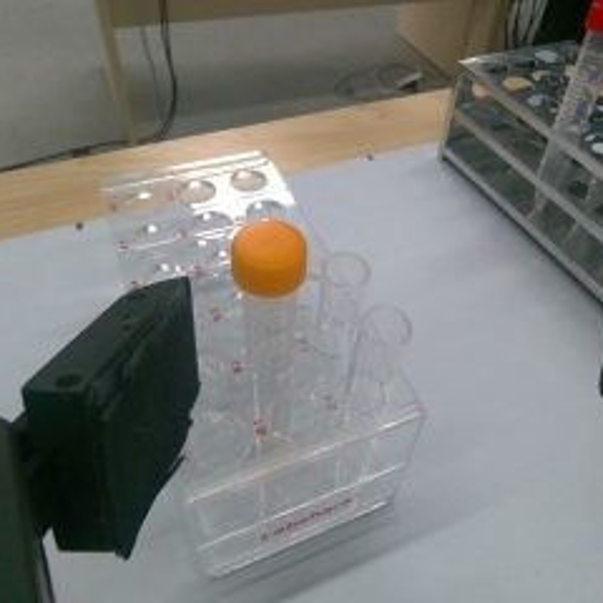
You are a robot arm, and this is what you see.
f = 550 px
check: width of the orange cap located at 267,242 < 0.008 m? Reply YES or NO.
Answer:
NO
